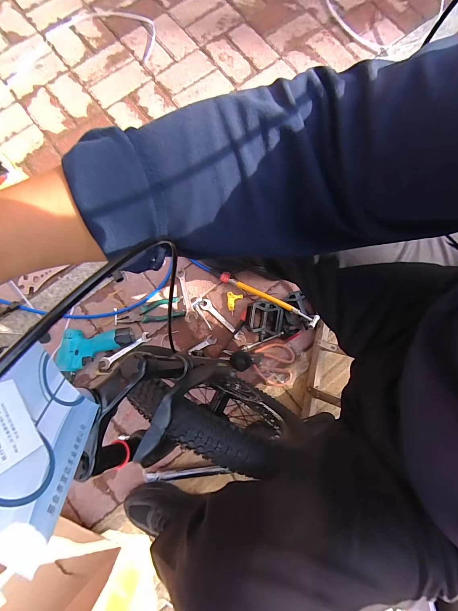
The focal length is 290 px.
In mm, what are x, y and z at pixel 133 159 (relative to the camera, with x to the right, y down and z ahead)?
(-57, -88, 174)

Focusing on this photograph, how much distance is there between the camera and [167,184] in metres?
0.178

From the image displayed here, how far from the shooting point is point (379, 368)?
15.88 inches

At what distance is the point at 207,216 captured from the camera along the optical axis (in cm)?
19.9

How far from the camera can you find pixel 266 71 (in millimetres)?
966

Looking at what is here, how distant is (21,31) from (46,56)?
6.51 inches

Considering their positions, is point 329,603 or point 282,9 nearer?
point 329,603

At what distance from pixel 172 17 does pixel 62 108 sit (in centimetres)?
51.6

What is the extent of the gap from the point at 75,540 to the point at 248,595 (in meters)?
0.627

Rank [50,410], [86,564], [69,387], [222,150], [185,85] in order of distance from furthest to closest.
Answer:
[185,85] → [86,564] → [69,387] → [50,410] → [222,150]

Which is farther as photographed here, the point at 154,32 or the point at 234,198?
the point at 154,32

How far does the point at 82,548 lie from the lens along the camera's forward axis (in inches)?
27.67

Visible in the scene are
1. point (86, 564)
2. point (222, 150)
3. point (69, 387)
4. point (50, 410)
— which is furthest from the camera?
point (86, 564)

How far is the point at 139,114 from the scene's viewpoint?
95.0 centimetres

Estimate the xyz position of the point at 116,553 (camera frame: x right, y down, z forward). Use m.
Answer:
(-0.282, 0.619, 0.723)

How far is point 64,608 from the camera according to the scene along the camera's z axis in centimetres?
75.2

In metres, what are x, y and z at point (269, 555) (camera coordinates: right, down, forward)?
(0.041, 0.256, 0.297)

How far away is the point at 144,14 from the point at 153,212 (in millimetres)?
1305

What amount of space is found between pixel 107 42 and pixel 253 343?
3.880 feet

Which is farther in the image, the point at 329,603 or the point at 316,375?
the point at 316,375

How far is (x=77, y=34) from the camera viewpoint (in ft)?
3.363

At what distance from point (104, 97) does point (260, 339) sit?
95.5 centimetres

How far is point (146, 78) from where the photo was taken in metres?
0.981
